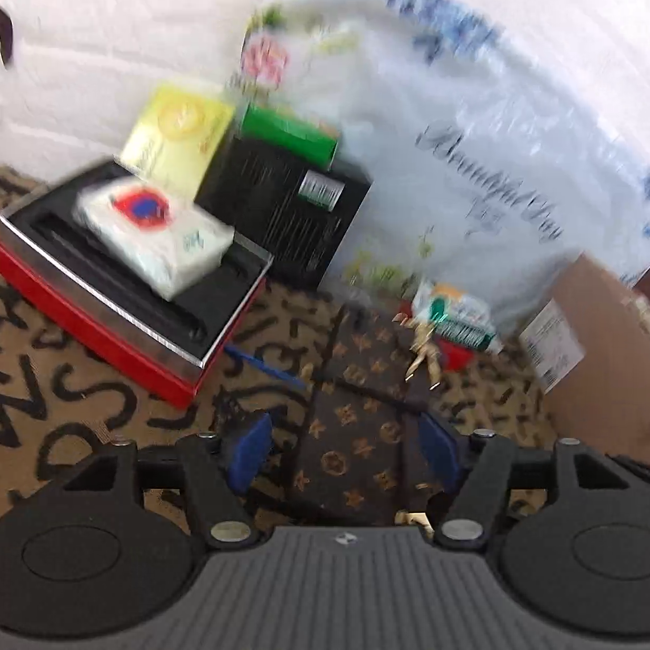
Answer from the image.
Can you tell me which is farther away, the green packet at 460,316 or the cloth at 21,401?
green packet
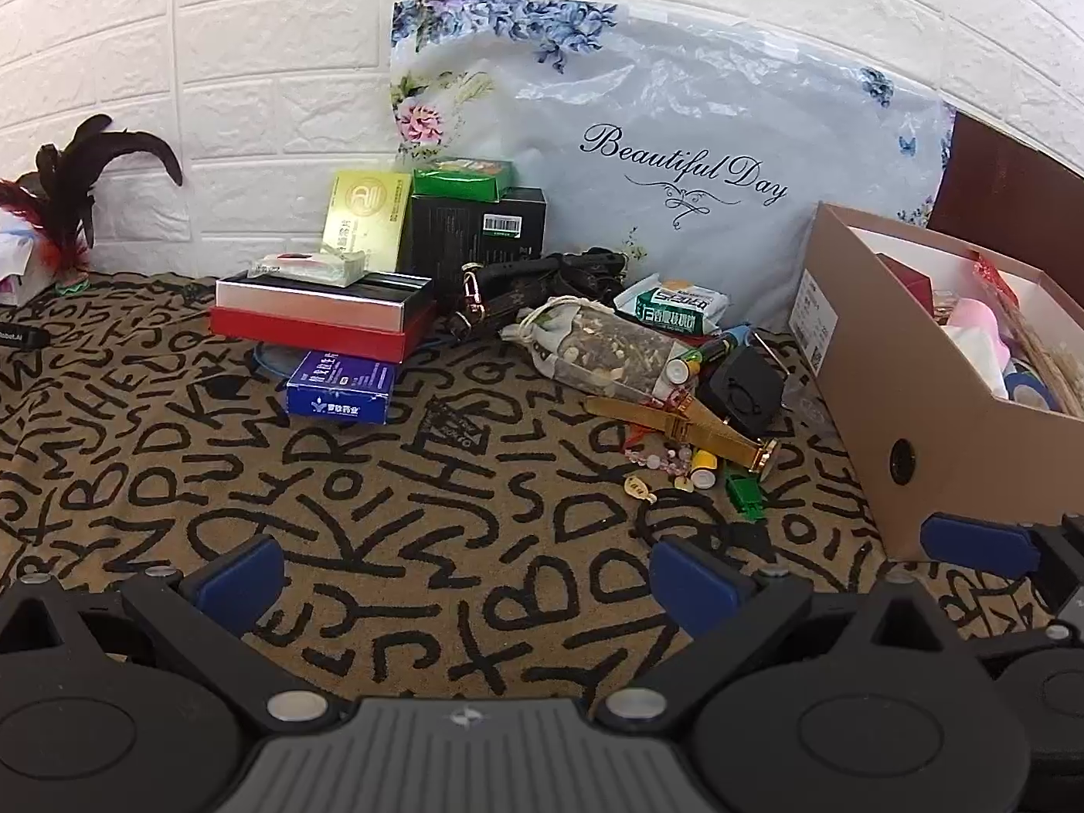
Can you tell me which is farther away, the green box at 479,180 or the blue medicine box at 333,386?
green box
